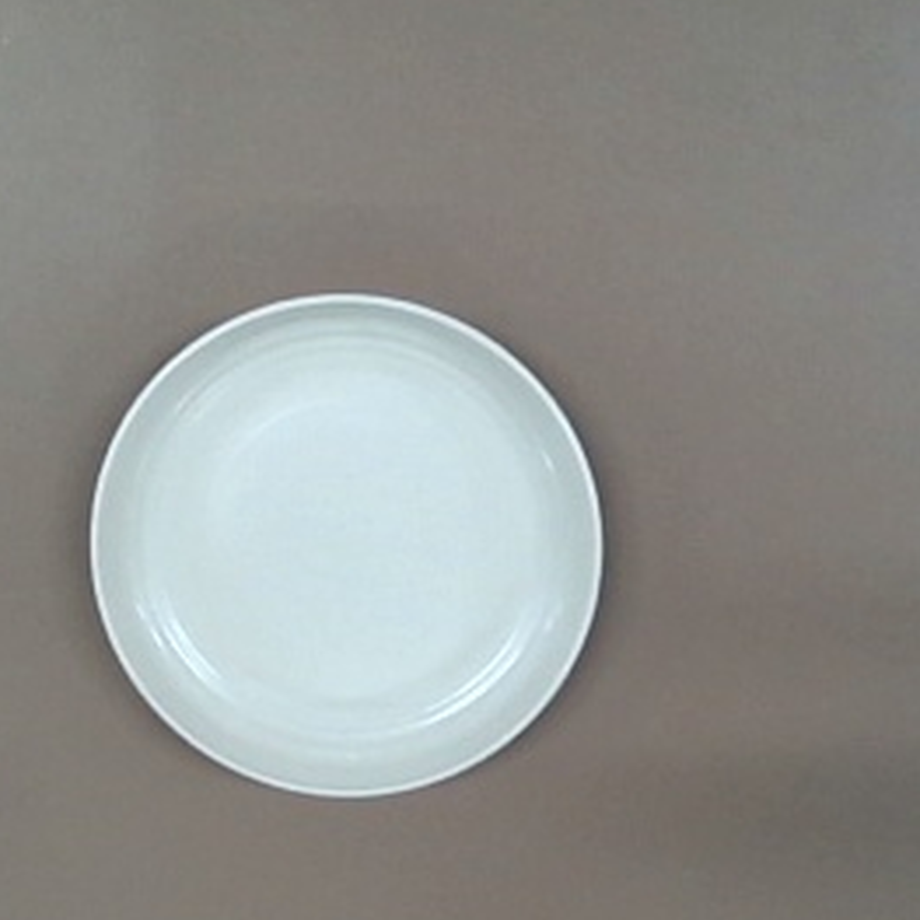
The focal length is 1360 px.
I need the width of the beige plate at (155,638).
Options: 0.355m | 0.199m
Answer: 0.199m
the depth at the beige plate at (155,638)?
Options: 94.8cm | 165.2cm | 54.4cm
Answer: 54.4cm
